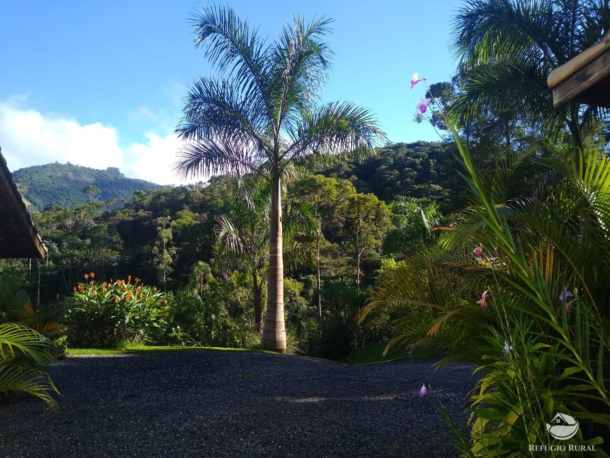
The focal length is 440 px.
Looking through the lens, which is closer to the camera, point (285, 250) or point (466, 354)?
point (466, 354)

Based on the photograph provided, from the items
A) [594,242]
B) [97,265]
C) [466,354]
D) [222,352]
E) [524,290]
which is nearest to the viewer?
[524,290]

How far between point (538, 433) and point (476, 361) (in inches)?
53.5

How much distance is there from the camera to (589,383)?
1751 millimetres

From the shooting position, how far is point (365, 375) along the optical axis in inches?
284

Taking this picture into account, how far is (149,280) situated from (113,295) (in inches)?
956

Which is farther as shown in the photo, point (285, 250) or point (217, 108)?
point (285, 250)

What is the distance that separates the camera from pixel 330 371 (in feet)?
24.5

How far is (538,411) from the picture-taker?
1.78 meters

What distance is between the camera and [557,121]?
332 inches

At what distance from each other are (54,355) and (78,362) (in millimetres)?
527

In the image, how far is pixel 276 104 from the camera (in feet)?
35.3

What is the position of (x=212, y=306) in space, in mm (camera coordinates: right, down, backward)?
(-2798, 2337, -13414)

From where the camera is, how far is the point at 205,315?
1313 centimetres

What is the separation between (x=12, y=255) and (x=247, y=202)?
595cm

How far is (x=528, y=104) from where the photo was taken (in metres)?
8.41

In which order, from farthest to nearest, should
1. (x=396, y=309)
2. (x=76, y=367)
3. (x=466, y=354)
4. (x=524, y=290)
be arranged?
(x=76, y=367)
(x=396, y=309)
(x=466, y=354)
(x=524, y=290)

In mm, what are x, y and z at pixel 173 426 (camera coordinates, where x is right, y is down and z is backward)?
(-1255, 1889, -4250)

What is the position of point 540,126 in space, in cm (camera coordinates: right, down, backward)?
(633, -276, -1193)

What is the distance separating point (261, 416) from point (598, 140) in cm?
1484

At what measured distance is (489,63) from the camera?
28.9 ft

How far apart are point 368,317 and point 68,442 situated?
11831mm

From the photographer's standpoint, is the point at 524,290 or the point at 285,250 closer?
the point at 524,290
